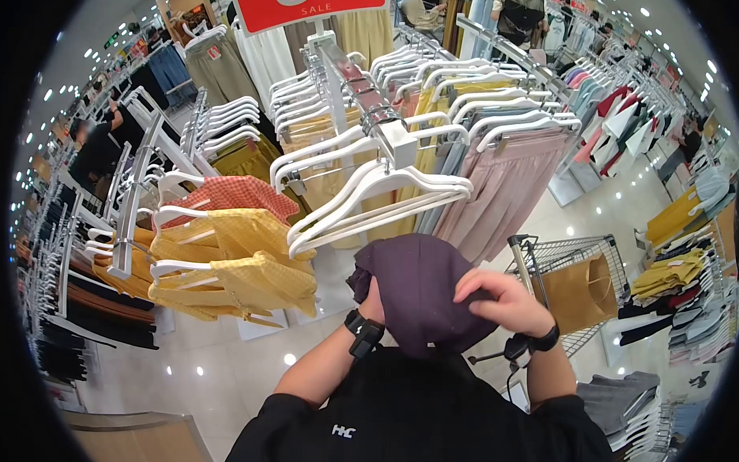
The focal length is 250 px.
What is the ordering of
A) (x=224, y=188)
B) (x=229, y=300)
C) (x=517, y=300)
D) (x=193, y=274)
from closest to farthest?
(x=517, y=300)
(x=193, y=274)
(x=224, y=188)
(x=229, y=300)

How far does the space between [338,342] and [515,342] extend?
30.5 cm

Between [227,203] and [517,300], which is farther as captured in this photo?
[227,203]

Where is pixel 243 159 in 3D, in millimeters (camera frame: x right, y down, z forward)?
(-423, -237, 716)

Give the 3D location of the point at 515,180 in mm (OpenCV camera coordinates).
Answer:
(378, -131, 544)

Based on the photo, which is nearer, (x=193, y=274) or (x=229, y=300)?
(x=193, y=274)

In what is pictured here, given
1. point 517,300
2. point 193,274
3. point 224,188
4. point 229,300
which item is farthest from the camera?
point 229,300

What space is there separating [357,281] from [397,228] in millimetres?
784

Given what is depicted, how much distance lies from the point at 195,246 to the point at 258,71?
64.39 inches

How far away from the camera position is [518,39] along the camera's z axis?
1.293 metres

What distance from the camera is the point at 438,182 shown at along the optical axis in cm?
41.2

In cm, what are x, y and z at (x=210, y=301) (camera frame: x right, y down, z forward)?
(-41.1, 18.3, 51.6)

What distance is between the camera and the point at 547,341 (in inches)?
10.47

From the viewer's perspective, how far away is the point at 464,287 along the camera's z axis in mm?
282

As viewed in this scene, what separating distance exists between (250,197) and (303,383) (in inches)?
16.98

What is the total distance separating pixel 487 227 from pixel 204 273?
0.817 metres

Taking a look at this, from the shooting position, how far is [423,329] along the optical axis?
1.045 ft

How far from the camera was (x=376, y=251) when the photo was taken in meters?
0.381

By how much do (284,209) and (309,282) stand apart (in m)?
0.228

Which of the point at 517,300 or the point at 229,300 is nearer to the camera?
the point at 517,300

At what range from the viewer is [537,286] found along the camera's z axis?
70.1cm

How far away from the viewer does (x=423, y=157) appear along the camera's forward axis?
73.7 cm

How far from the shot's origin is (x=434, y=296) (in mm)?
328
